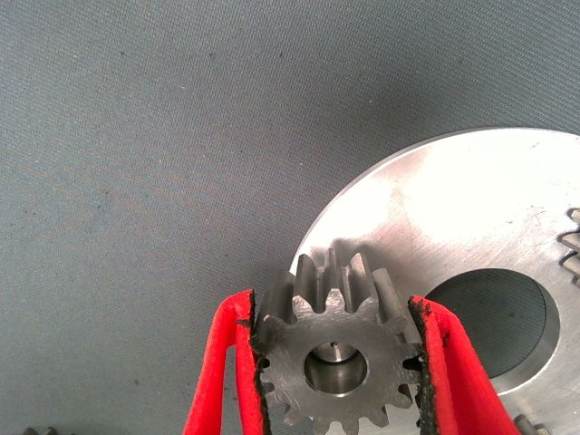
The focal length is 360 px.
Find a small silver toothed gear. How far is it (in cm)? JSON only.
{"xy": [339, 334], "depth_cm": 8.0}
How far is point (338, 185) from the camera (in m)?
0.117
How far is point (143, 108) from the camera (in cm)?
11.2
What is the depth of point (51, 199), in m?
0.123
